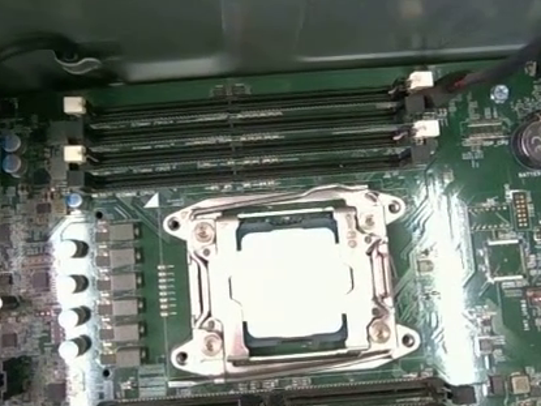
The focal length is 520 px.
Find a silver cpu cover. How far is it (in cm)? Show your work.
Pixel: (292, 287)
Edge pixels: (190, 290), (389, 273)
Size in the image = √((389 − 190)² + (290 − 273)²) = 200 px
Physical size ≈ 8.3 cm
Depth = focal length × physical size ÷ size in the image = 520 × 8.3 ÷ 200 = 21.6 cm
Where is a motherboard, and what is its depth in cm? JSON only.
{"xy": [348, 242], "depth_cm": 21.4}
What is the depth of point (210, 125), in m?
0.23
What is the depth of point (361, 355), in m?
0.21
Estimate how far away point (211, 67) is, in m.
0.22
